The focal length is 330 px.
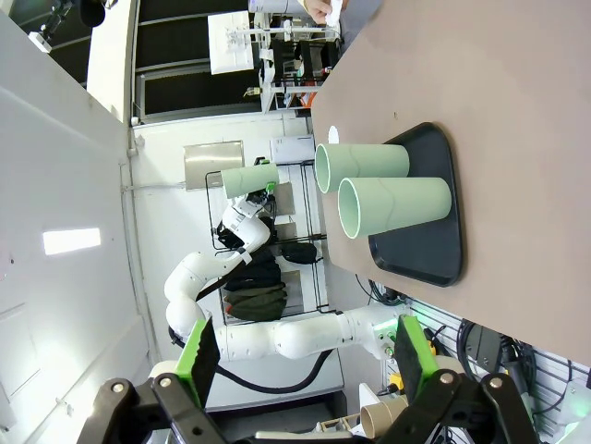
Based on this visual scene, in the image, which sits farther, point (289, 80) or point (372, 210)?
point (289, 80)

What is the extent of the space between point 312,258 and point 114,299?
2289 millimetres

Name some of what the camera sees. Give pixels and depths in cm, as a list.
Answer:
- tray [434,250]: 53.9 cm

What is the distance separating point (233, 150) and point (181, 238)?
1.297m

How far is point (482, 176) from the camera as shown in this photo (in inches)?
15.65

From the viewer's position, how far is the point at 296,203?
4.330 meters

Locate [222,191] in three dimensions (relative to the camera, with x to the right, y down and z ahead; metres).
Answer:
(-0.951, -0.538, 4.162)

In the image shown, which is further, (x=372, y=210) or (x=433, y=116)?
(x=433, y=116)

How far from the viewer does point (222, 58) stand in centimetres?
284.8

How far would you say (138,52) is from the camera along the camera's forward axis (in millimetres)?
3739

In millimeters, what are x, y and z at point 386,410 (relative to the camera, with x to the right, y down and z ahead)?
(196, 386, 654)

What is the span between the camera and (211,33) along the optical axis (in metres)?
2.780

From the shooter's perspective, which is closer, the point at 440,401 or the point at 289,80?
the point at 440,401

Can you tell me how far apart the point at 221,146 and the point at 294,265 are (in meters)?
1.798

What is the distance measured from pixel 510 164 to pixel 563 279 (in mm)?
152

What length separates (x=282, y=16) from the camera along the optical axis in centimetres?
285.0

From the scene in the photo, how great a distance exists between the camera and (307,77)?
2894 mm

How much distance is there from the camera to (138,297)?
375.1cm
